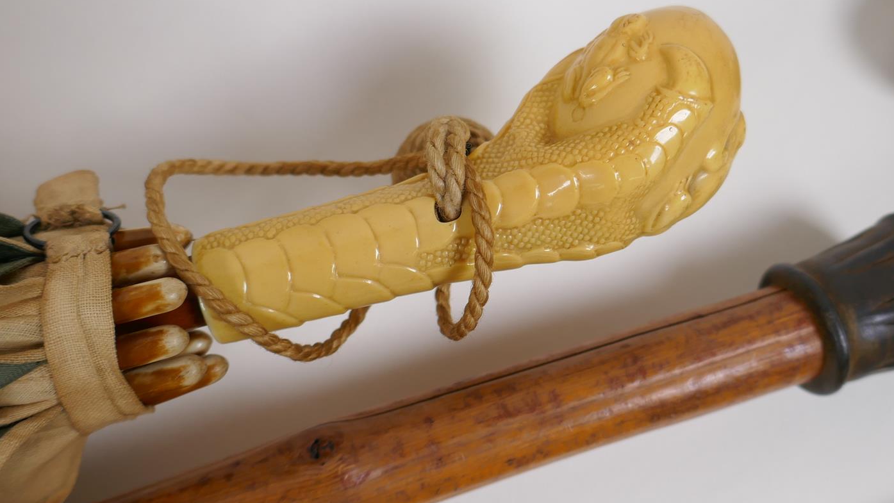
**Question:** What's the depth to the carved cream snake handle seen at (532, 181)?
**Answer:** 18.2 centimeters

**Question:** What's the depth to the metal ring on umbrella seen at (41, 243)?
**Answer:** 17.3 centimeters

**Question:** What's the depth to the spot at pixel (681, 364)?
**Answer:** 22.5 centimeters

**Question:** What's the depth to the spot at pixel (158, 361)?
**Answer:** 17.6 centimeters

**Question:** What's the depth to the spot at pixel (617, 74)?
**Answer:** 18.7 centimeters

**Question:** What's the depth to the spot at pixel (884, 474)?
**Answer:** 27.1 centimeters

